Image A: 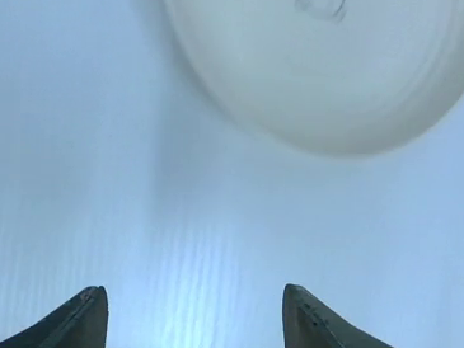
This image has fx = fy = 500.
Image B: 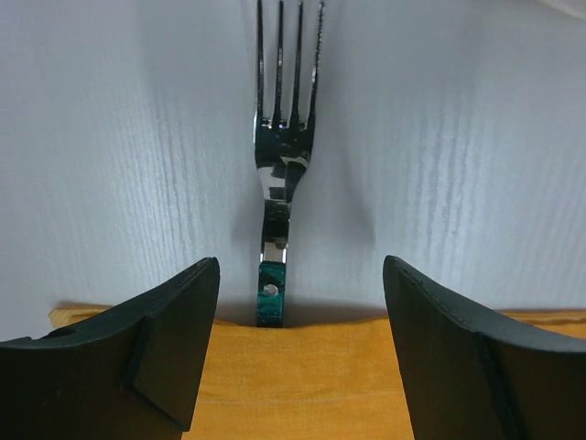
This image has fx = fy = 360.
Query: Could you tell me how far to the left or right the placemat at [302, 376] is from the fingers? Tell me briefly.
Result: Close to 0.002 meters right.
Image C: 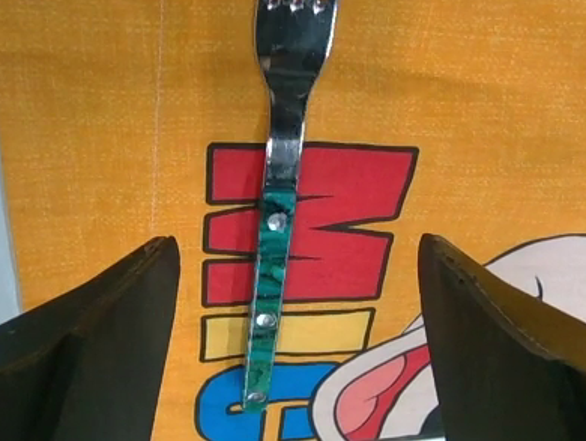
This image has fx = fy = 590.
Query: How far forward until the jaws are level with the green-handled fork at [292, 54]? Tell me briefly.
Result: That'd be 0.060 meters.
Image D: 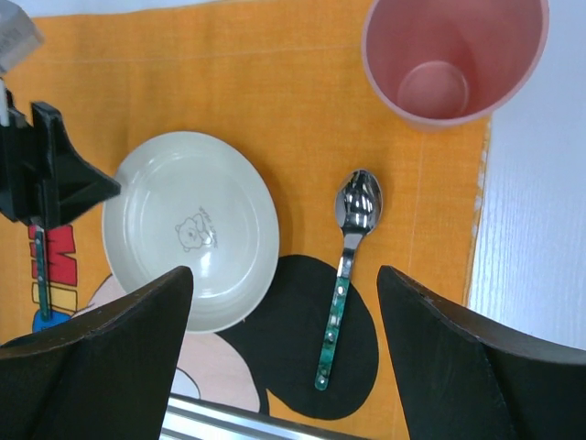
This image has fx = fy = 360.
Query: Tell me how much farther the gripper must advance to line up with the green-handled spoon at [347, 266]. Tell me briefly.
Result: 0.098 meters more.
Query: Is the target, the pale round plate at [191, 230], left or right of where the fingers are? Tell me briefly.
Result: Should be left.
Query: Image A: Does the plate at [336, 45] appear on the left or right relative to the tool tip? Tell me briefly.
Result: Right!
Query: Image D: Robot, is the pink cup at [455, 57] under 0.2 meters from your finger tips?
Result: no
